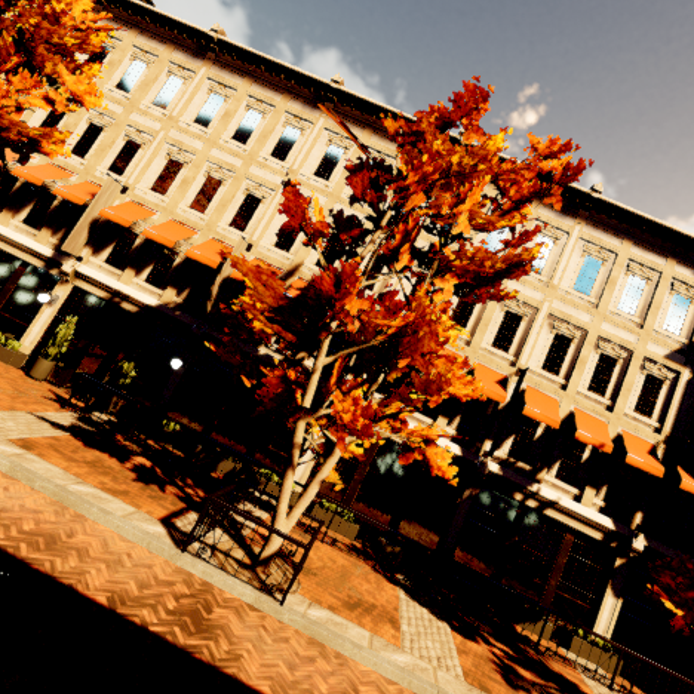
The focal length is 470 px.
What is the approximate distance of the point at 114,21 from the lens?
18.3m

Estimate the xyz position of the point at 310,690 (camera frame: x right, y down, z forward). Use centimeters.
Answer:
(-45, 471, 711)

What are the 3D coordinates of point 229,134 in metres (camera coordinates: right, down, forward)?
(-4.28, -7.91, 17.37)

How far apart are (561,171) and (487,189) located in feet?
21.4

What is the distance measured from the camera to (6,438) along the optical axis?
10.5 m

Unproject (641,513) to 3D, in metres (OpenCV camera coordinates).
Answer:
(9.08, 5.08, 14.25)

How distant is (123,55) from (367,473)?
58.6 feet

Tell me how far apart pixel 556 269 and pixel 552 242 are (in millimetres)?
1059

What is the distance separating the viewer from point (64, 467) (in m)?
10.4

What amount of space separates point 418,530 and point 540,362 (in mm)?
6568

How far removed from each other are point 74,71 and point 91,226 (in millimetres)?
5665

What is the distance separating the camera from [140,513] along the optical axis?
9801mm

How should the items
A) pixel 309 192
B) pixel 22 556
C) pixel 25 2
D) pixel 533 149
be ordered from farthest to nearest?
pixel 309 192 > pixel 25 2 > pixel 533 149 > pixel 22 556

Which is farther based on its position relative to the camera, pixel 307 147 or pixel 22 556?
pixel 307 147

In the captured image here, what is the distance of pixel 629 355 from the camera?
15.0 meters

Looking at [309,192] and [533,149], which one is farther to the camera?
[309,192]

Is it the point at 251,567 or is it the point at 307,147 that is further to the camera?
the point at 307,147

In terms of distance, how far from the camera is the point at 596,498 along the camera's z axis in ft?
47.6

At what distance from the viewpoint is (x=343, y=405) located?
29.5 feet

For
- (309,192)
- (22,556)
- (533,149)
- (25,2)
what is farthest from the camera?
(309,192)

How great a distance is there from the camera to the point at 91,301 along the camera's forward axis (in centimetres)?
1686

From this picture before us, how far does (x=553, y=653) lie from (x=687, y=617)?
484cm

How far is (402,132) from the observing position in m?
10.8
